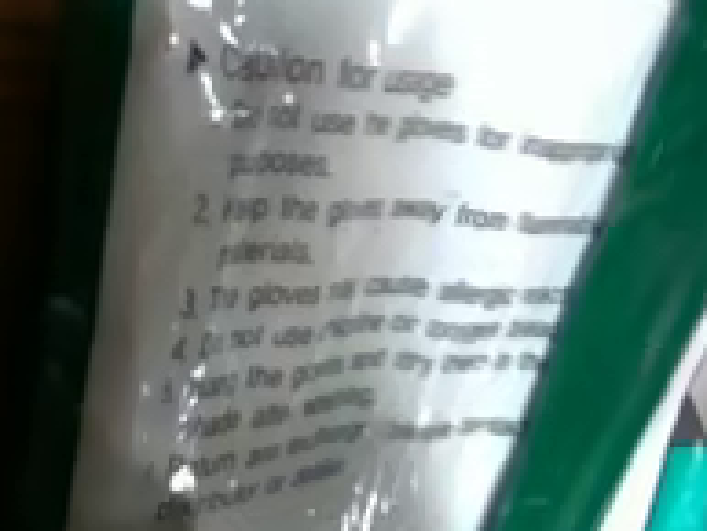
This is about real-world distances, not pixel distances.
Q1. What distance is there between point (342,291) and point (342,444)? A rough figure will do.
A1. 15 mm

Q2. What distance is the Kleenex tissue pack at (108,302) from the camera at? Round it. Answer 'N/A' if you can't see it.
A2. N/A

Q3. distance camera the package at (448,75)
A rough figure will do. Answer 'N/A' if you can't see it.
A3. 103 mm

